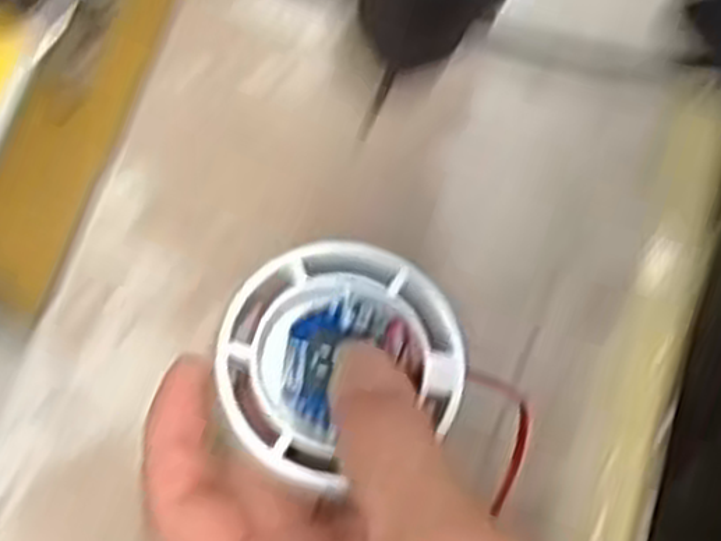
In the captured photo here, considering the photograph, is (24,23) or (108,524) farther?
(108,524)

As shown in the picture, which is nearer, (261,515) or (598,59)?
(261,515)

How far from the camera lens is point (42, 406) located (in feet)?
0.942

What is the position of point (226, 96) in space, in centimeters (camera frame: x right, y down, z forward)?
(-3.9, -5.0, 31.7)

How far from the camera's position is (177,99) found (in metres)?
0.316

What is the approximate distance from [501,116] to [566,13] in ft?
0.111

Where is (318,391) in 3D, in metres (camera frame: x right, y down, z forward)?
(-0.009, 0.026, 0.238)

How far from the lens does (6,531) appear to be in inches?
10.88

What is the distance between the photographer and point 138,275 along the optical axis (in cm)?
29.9

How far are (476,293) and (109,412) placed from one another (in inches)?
4.10

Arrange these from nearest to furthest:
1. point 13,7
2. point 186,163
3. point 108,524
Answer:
point 13,7 < point 108,524 < point 186,163

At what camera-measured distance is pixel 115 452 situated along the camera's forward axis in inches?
11.22

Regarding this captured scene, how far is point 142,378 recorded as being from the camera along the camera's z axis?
0.290 m

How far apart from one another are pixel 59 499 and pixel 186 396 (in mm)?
56

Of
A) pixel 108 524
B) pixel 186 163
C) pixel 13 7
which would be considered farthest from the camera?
pixel 186 163

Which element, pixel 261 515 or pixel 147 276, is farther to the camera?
pixel 147 276

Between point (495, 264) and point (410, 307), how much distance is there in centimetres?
6.8

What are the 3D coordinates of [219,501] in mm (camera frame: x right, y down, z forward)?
(-31, 50, 238)

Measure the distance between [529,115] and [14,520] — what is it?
0.178 meters

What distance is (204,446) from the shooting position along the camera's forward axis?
247 mm

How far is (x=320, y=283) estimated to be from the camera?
0.804ft

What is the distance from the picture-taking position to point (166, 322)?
0.296 m

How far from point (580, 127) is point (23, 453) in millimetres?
176
